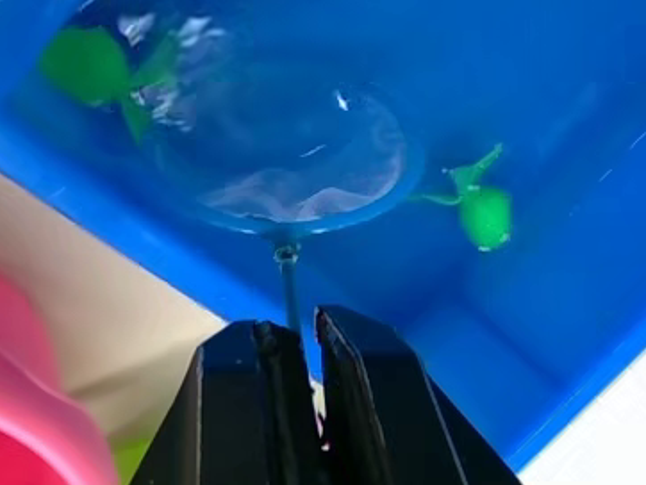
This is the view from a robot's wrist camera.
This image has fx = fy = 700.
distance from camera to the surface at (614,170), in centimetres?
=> ~25.9 cm
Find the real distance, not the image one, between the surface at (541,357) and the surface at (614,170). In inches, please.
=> ~2.9 in
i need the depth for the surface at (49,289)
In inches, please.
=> ~8.4 in
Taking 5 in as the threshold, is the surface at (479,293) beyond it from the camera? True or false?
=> true
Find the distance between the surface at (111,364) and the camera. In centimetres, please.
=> ~22.9 cm
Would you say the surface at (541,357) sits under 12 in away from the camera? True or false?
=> true
